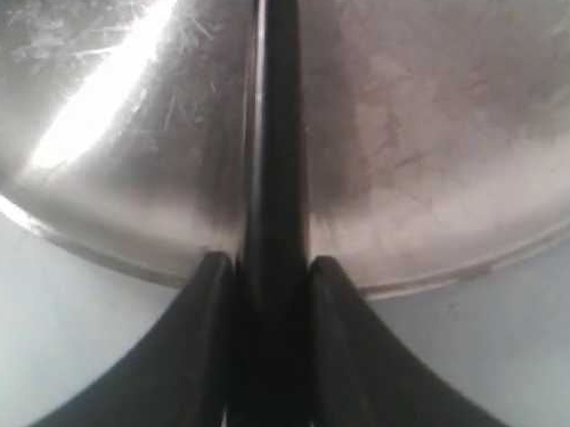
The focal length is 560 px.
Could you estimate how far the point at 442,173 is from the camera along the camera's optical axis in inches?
5.64

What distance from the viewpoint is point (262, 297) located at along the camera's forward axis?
4.14 inches

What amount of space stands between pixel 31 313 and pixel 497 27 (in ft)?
0.467

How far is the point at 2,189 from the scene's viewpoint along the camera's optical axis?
0.149 meters

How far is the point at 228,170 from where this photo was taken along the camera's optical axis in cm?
14.5

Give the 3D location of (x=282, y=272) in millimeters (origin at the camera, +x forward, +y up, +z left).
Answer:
(107, -11, 1)

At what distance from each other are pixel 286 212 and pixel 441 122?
0.057 m

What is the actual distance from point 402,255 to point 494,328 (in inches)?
1.07

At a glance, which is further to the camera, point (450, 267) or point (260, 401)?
point (450, 267)

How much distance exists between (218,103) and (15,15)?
0.201ft

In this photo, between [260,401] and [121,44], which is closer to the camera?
[260,401]

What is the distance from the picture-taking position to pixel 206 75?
0.146 m

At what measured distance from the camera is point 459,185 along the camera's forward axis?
0.468 feet

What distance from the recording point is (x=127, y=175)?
146 mm

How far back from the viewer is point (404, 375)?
0.073m

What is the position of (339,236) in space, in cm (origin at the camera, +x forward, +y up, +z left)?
(14.3, -0.6, -1.4)

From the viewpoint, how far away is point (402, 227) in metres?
0.143

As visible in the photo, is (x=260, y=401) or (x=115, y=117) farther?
(x=115, y=117)

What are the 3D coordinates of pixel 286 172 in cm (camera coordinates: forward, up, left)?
(11.4, 0.8, 0.0)

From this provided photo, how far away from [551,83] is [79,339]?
5.40 inches
